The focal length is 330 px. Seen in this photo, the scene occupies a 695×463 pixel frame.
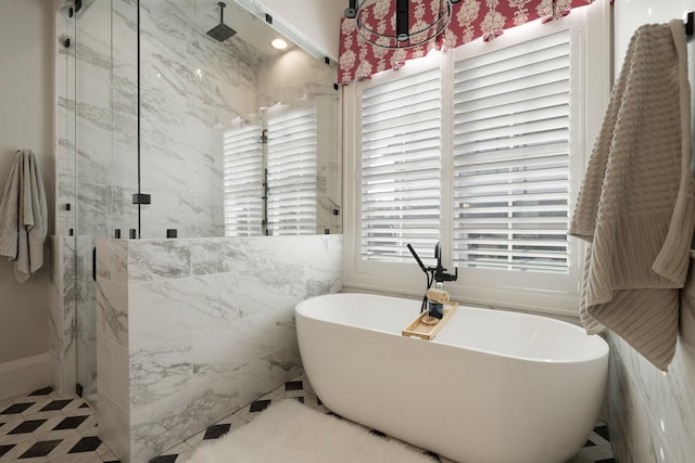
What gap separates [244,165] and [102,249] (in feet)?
3.50

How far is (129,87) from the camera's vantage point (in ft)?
5.72

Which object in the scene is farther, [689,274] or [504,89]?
[504,89]

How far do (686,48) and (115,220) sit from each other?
7.46 ft

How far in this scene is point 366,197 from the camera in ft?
8.72

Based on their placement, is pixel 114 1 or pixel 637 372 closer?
pixel 637 372

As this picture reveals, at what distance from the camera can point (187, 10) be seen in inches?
80.2

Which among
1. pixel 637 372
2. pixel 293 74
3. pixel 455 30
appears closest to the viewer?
pixel 637 372

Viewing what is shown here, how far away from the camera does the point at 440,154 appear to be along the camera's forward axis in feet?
7.53

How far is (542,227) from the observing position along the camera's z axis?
191 centimetres

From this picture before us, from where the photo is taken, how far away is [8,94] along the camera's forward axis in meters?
2.07

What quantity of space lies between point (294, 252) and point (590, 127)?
6.32 ft

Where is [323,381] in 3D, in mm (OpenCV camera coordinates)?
(-137, 841, 1842)

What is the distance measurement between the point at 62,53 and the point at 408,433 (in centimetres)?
317

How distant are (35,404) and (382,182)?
267 centimetres

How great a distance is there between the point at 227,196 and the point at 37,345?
1.63 m

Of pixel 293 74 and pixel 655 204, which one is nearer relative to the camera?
pixel 655 204

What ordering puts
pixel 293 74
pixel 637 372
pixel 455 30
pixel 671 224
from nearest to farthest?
1. pixel 671 224
2. pixel 637 372
3. pixel 455 30
4. pixel 293 74

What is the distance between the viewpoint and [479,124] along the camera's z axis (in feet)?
7.00

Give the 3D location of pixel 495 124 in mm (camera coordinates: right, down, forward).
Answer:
(933, -677, 2066)

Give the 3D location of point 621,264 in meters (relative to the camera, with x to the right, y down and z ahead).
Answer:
(0.61, 0.07, 0.73)

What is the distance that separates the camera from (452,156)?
2242 millimetres

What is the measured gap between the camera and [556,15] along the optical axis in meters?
1.84
